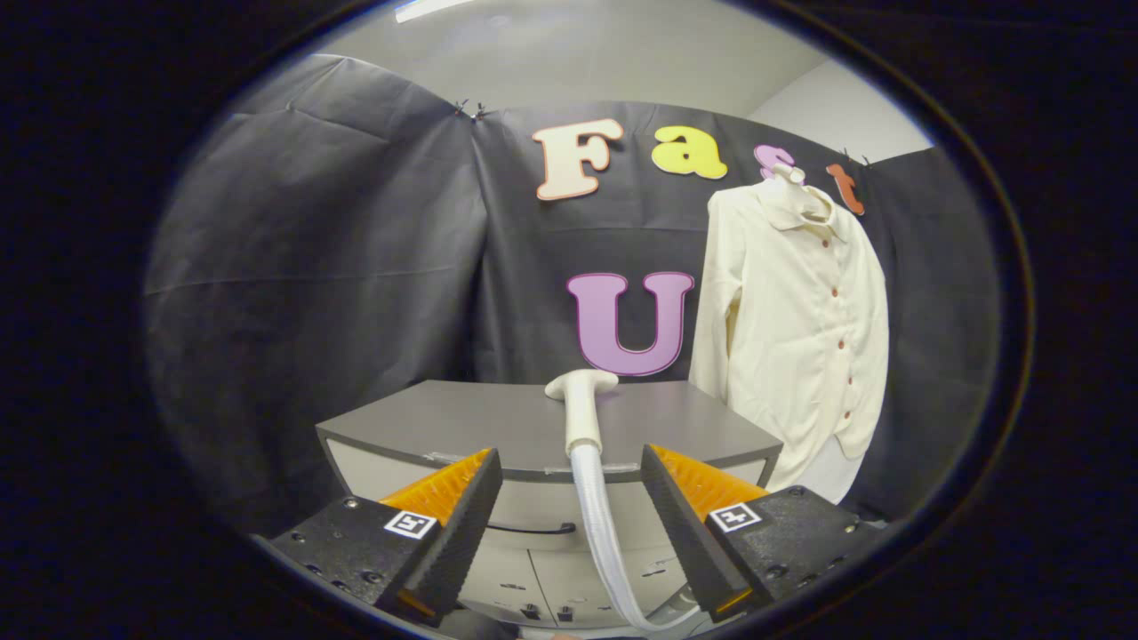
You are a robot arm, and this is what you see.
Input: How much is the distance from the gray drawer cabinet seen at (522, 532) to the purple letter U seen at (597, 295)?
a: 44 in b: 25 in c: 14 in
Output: b: 25 in
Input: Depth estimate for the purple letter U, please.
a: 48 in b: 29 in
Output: b: 29 in
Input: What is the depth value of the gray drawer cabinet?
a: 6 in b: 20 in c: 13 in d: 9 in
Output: d: 9 in
